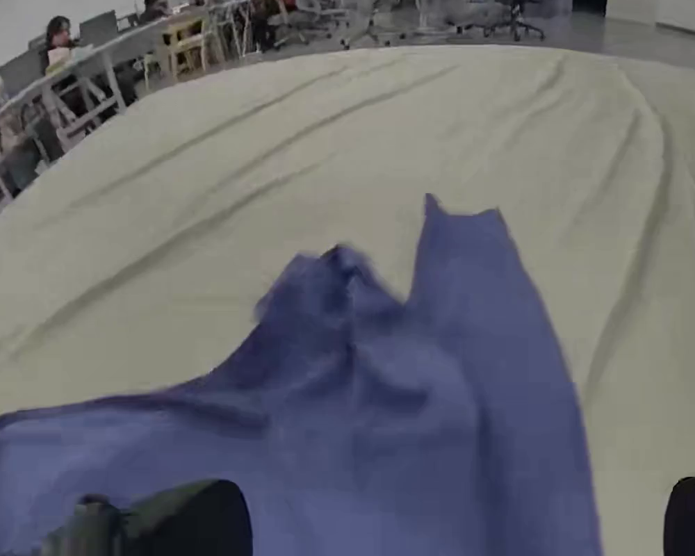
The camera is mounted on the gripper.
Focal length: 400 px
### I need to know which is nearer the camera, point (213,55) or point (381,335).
Point (381,335)

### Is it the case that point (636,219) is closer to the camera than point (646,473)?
No

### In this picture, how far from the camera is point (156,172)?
Around 61.8 centimeters

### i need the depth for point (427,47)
Around 94.7 centimeters

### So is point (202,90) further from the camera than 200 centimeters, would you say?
No

